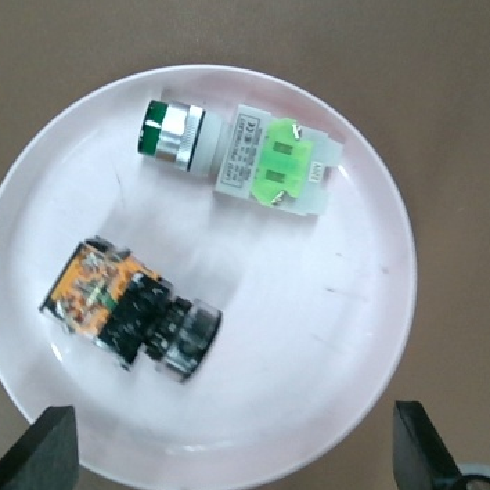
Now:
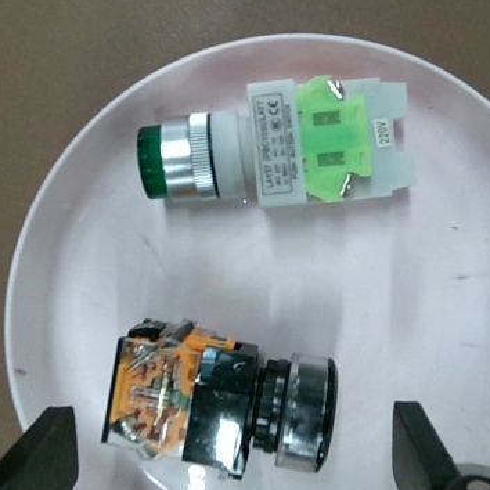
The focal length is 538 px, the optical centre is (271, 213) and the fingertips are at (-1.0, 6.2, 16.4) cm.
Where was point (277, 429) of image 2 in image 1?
[167, 344]
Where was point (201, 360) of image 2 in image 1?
[131, 278]
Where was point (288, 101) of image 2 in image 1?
[262, 126]
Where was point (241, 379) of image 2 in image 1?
[156, 302]
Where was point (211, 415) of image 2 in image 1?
[125, 319]
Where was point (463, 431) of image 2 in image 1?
[290, 395]
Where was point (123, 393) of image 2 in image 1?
[68, 281]
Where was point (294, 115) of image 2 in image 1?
[262, 137]
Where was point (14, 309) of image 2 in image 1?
[3, 194]
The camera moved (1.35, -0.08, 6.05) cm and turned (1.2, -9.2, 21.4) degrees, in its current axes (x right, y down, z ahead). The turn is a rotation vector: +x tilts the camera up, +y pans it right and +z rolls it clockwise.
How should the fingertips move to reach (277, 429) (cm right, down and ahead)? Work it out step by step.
Match in image 1: (167, 344)
Lens distortion: small
Corrected for the turn = (167, 344) rotated by (-1.2, 9.2, -21.4) degrees = (309, 367)
Shift in y = 367 − 429 = -62 px
Pixels from centre = 367 − 213 = 154 px
Depth = (focal length × move down − pixels from centre × move ahead) ÷ shift = (538 × (-0.08) − 154 × 6.05) ÷ (-62) = (-43.04 − 931.7) ÷ (-62) = -974.74 ÷ (-62) = 15.7 cm
Right of the camera = (x − centre x) × depth ÷ focal length = (277 − 271) × 15.7 ÷ 538 = 0.2 cm
Down from the camera = (y − centre y) × depth ÷ focal length = (429 − 213) × 15.7 ÷ 538 = 6.3 cm
From the fingertips = (right, down, depth) − fingertips = (0.2, 6.3, 15.7) − (-1.0, 6.2, 16.4) = (1.2, 0.1, -0.7) cm
If I closed now, would that point be between the fingertips? yes
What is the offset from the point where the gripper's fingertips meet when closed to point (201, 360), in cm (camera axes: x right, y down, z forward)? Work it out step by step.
Match in image 1: (131, 278)
Lens distortion: small
Corrected for the turn = (131, 278) rotated by (-1.2, 9.2, -21.4) degrees = (252, 317)
Shift in x = 252 − 201 = 51 px
Pixels from centre = 252 − 271 = -19 px
Depth = (focal length × move right − pixels from centre × move ahead) ÷ shift = (538 × 1.35 − (-19) × 6.05) ÷ 51 = (726.3 − (-114.95)) ÷ 51 = 841.25 ÷ 51 = 16.5 cm
Right of the camera = (x − centre x) × depth ÷ focal length = (201 − 271) × 16.5 ÷ 538 = -2.1 cm
Down from the camera = (y − centre y) × depth ÷ focal length = (360 − 213) × 16.5 ÷ 538 = 4.5 cm
From the fingertips = (right, down, depth) − fingertips = (-2.1, 4.5, 16.5) − (-1.0, 6.2, 16.4) = (-1.1, -1.7, 0.1) cm
If I closed now, would that point be between the fingertips? maybe
